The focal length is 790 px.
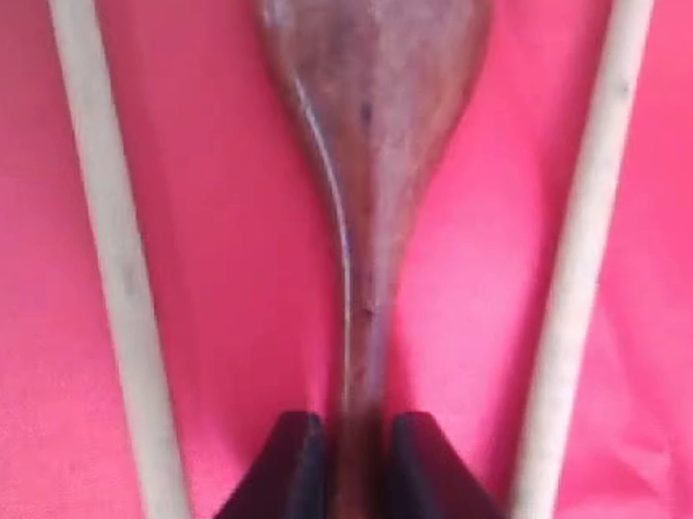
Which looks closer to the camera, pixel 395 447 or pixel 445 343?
pixel 395 447

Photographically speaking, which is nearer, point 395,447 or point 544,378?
point 395,447

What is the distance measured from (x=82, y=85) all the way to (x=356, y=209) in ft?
0.16

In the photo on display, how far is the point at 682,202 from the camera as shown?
13.0 centimetres

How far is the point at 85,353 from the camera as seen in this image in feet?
0.40

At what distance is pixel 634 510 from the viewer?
0.12 m

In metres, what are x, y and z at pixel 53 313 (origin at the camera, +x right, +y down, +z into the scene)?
(-0.045, 0.008, 0.123)

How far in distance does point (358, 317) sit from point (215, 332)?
23 mm

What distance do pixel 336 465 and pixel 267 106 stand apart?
5.9 centimetres

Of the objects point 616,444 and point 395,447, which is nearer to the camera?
point 395,447

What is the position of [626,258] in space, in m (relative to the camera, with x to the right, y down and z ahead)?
(0.045, 0.000, 0.129)

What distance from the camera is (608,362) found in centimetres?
12.7

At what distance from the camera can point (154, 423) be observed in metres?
0.12

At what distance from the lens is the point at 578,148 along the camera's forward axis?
12.9 centimetres

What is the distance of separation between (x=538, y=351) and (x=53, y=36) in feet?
0.30

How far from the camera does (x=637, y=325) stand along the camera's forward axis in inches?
5.03

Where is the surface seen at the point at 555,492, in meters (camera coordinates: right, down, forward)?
(0.033, 0.036, 0.124)

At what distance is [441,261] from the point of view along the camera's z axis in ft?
0.41

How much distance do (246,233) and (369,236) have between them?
2.0cm

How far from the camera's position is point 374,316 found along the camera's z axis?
0.12 meters

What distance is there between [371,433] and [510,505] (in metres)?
0.03
